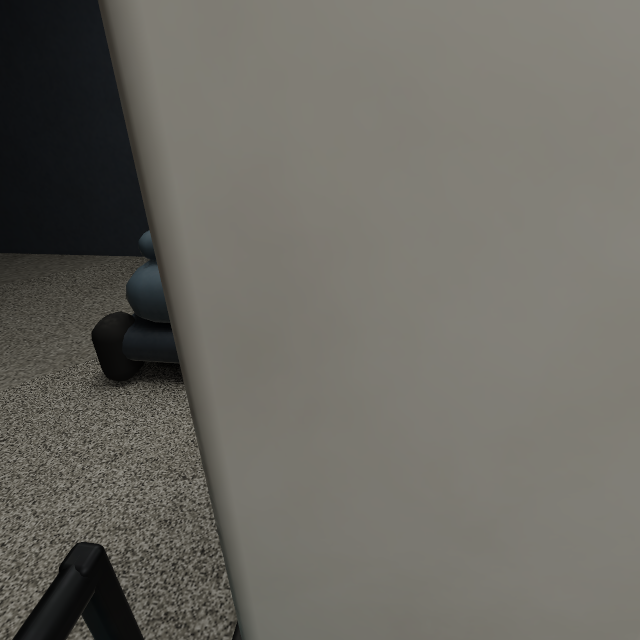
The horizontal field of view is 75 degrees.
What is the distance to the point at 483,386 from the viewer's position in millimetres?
334

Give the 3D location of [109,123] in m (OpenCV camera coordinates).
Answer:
(-2.635, -2.460, 5.205)

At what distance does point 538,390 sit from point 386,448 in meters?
0.138

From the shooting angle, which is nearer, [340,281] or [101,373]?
[340,281]

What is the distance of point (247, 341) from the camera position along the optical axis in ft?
1.144

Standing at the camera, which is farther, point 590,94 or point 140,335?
point 140,335

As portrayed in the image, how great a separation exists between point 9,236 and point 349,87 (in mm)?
7639

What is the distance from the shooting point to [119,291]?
4.929 m

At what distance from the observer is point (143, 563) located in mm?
2003

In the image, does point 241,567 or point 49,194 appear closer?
point 241,567

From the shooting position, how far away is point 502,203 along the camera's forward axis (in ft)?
0.878

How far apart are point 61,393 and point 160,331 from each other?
3.079 feet

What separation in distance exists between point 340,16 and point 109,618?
655 millimetres

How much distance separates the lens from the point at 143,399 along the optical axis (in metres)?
3.114

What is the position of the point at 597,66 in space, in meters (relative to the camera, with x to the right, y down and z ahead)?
(0.152, -0.139, 0.227)

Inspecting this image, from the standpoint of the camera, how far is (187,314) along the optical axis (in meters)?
0.349

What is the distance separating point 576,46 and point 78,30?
20.521 feet

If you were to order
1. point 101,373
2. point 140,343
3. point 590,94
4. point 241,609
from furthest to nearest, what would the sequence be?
point 101,373, point 140,343, point 241,609, point 590,94

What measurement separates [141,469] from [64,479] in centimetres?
44.0

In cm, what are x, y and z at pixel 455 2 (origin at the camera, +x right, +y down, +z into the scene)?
(7.3, -17.1, 22.4)

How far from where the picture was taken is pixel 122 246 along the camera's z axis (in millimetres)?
5997

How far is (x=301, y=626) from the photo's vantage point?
552mm

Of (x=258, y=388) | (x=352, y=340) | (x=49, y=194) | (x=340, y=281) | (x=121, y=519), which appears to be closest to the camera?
(x=340, y=281)
